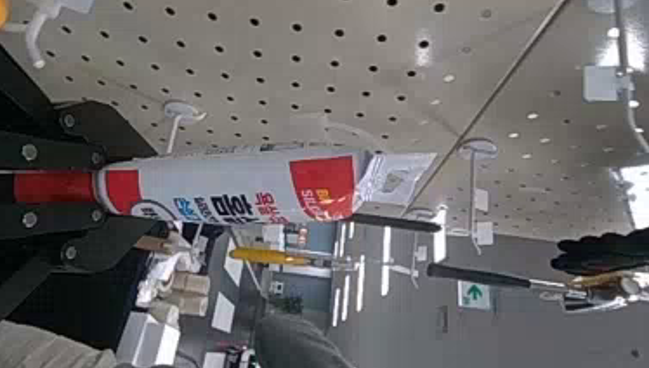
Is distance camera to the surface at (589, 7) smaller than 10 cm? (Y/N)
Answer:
N.
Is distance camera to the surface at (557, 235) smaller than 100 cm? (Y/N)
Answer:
Y.
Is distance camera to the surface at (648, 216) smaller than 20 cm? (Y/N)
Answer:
N.
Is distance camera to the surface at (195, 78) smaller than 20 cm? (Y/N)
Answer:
N.
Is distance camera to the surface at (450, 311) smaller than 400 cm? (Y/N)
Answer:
Y.
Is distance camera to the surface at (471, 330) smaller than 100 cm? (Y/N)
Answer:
N.
